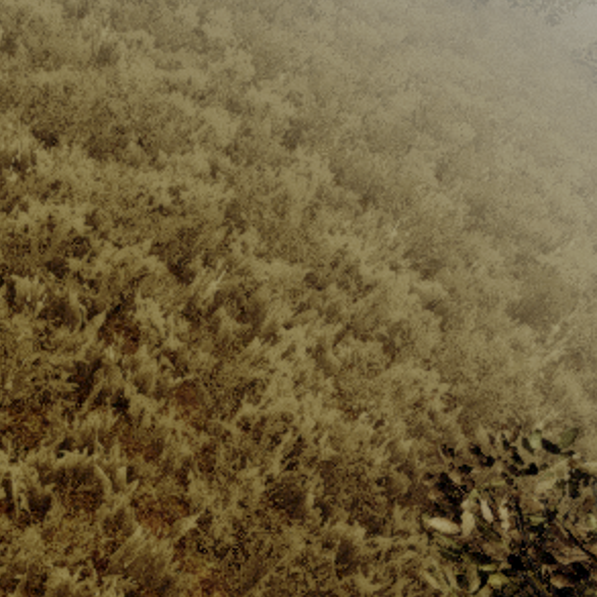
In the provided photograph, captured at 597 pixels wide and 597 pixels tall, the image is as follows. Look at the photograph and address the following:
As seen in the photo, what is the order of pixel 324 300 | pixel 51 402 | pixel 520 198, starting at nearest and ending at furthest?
pixel 51 402
pixel 324 300
pixel 520 198

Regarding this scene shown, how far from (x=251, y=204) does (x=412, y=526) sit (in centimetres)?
345

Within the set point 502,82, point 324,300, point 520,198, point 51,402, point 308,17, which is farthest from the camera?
point 502,82

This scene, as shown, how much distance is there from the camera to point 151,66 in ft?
23.5

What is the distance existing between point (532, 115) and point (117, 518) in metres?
13.2

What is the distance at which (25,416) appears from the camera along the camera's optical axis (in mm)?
3955

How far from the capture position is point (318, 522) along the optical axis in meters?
4.01

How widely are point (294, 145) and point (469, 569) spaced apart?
682 centimetres

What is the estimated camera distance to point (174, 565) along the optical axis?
330 cm

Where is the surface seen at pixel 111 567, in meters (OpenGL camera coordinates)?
(-1.04, -1.49, -3.41)

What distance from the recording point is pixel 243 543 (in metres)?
3.84

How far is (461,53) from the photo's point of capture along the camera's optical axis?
617 inches

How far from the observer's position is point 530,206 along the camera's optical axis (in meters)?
9.06

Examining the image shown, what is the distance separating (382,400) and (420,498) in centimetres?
80

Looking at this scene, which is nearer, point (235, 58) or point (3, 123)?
point (3, 123)

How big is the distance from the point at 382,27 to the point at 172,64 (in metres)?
6.73

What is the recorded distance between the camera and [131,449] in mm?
4134

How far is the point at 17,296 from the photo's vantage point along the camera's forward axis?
4.40m

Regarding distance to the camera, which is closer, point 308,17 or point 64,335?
point 64,335

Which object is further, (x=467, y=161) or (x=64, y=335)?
(x=467, y=161)

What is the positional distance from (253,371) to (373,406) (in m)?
1.09

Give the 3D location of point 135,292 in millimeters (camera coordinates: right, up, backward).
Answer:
(-1211, 30, -4753)

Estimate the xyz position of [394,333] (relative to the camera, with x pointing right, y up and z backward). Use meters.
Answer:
(0.90, -0.36, -6.29)
